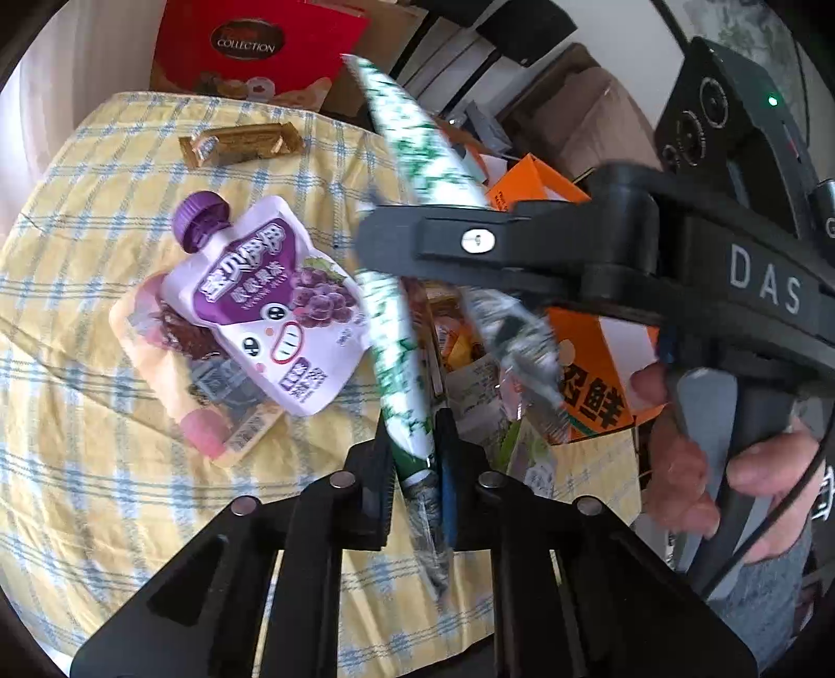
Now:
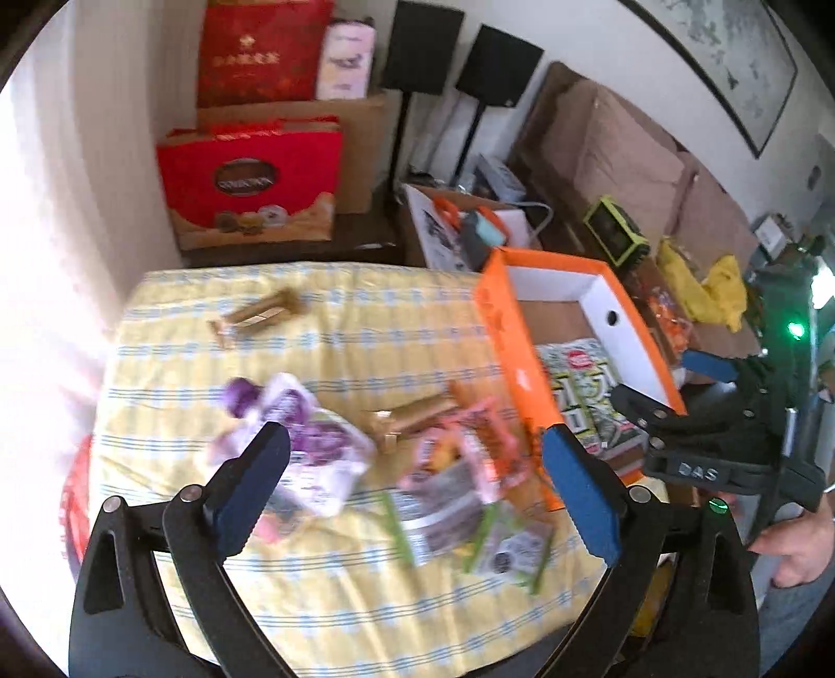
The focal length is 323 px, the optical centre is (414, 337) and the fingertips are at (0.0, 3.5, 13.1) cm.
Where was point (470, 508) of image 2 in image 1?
[494, 422]
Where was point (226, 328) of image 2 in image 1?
[206, 143]
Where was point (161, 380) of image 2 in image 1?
[93, 204]
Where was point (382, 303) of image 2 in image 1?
[391, 171]
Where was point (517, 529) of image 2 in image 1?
[539, 458]
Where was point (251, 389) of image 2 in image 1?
[222, 209]
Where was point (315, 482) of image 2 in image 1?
[298, 351]
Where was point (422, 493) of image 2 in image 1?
[442, 389]
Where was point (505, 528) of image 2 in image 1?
[529, 454]
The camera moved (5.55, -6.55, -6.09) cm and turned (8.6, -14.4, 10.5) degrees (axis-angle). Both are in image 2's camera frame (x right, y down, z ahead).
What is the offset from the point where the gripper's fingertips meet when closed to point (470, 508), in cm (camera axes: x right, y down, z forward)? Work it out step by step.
Same point in image 1: (494, 422)
Lens distortion: noticeable, but triangulation still works here
Without the rotation = (494, 422) rotated by (-8.6, 14.4, -10.5) degrees = (617, 462)
Disparity in x = 617 - 470 = 147 px
Pixels from centre = 617 - 414 = 203 px
Depth = (focal length * move right - pixels from centre * move ahead) / disparity = (323 * 5.55 - 203 * (-6.09)) / 147 = (1792.65 - (-1236.27)) / 147 = 3028.92 / 147 = 20.6 cm
Right of the camera ~ 4.0 cm
Down from the camera ~ 12.3 cm
Offset = (right, down, depth) - fingertips = (4.0, 12.3, 20.6) - (0.0, 3.5, 13.1) = (4.0, 8.8, 7.5) cm
Between the fingers? no
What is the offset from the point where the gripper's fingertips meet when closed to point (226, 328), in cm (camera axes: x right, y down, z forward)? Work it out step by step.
Same point in image 1: (206, 143)
Lens distortion: too large to triangulate
Depth ~ 24.7 cm
Right of the camera ~ -16.4 cm
Down from the camera ~ -0.7 cm
Offset = (right, down, depth) - fingertips = (-16.4, -0.7, 24.7) - (0.0, 3.5, 13.1) = (-16.4, -4.2, 11.6) cm
Between the fingers? no
